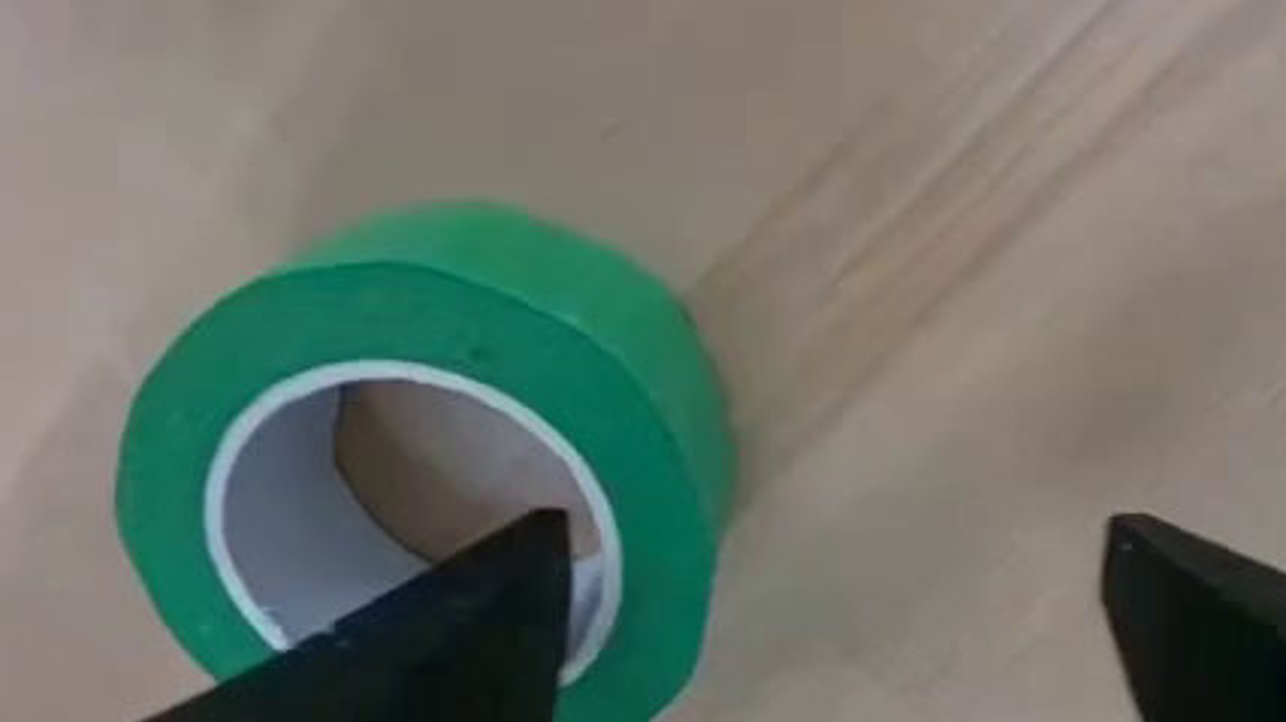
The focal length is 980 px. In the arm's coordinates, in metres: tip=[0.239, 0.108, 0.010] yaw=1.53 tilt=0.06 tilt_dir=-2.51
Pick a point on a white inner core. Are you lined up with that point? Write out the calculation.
White inner core: at (587, 611)
Where the gripper would land: (838, 534)
Gap right in the picture: about -0.026 m
Gap up in the picture: about 0.001 m
Picture right, in the arm's axes = (cos(yaw), sin(yaw)) = (cos(1.53), sin(1.53)) = (0.041, 0.999)
Picture up, in the arm's axes = (-sin(yaw), cos(yaw)) = (-0.999, 0.041)
Move = gap right * picture right + gap up * picture up = -0.026 * (0.041, 0.999) + 0.001 * (-0.999, 0.041) = (-0.002, -0.026) m
Goal = tip + move = (0.239, 0.108) + (-0.002, -0.026) = (0.237, 0.082) m
Length of the move = sqrt((-0.002)^2 + (-0.026)^2) = 0.026 m
Lined up (within 0.02 m)? 0.026 >= 0.02, so no
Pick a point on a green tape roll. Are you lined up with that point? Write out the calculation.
Green tape roll: at (430, 469)
Where the gripper would land: (838, 534)
Gap right in the picture: about -0.049 m
Gap up in the picture: about 0.008 m
Picture right, in the arm's axes = (cos(yaw), sin(yaw)) = (cos(1.53), sin(1.53)) = (0.041, 0.999)
Picture up, in the arm's axes = (-sin(yaw), cos(yaw)) = (-0.999, 0.041)
Move = gap right * picture right + gap up * picture up = -0.049 * (0.041, 0.999) + 0.008 * (-0.999, 0.041) = (-0.010, -0.049) m
Goal = tip + move = (0.239, 0.108) + (-0.010, -0.049) = (0.229, 0.059) m
Length of the move = sqrt((-0.010)^2 + (-0.049)^2) = 0.050 m
Lined up (within 0.02 m)? 0.050 >= 0.02, so no
